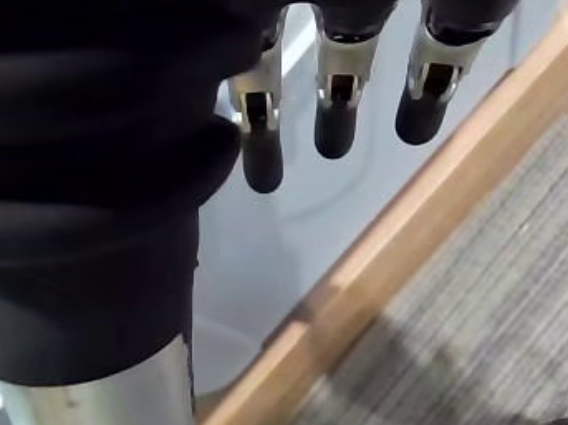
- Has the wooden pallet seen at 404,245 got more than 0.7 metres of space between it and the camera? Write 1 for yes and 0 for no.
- 0
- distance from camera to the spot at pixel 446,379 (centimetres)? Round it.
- 56 centimetres from the camera.
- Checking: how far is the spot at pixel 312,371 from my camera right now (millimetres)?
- It's about 554 millimetres away.
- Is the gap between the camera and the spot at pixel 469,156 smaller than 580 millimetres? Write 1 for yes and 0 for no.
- 1
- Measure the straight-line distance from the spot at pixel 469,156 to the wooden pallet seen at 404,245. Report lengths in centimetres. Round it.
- Around 10 centimetres, point to point.
